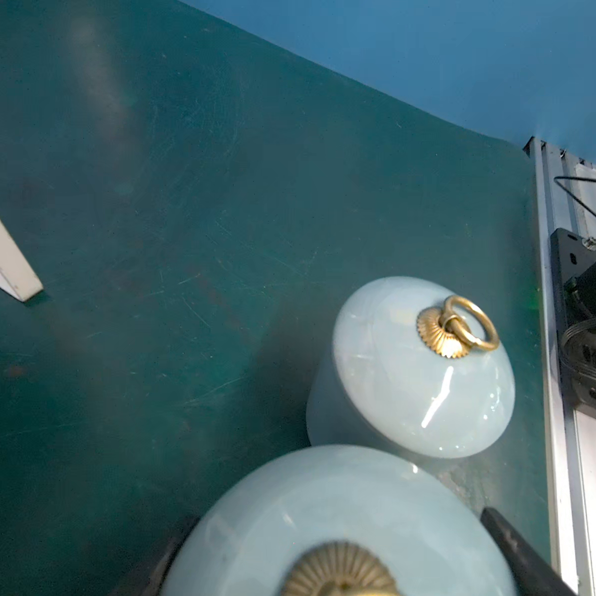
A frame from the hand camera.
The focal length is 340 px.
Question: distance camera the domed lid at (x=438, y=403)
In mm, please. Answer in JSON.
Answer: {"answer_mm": 109}

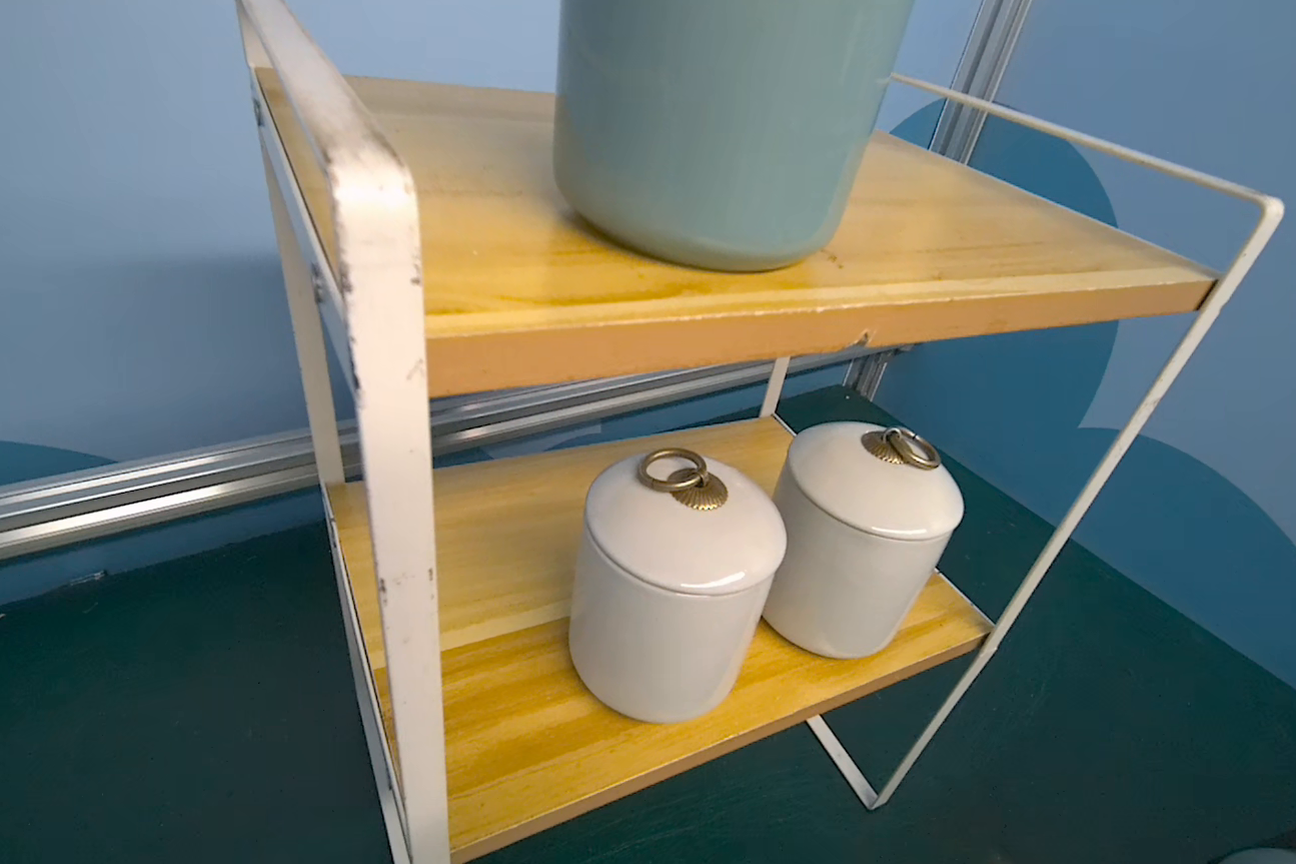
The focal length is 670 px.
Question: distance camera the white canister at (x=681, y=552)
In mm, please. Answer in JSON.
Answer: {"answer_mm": 221}

